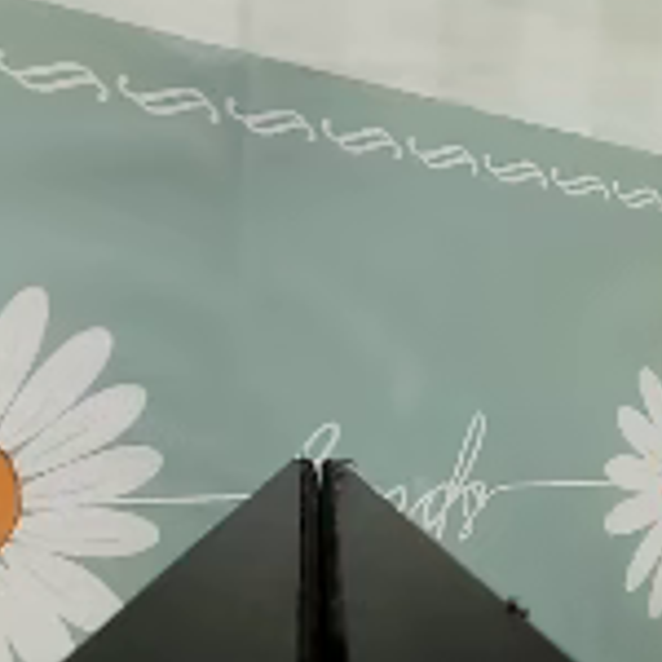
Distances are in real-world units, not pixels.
the point at <487, 11> / the point at <536, 342> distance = 4.7 inches.
depth reading for the point at <527, 319> = 15.2 inches.
the point at <240, 293> z-depth = 12.5 inches.
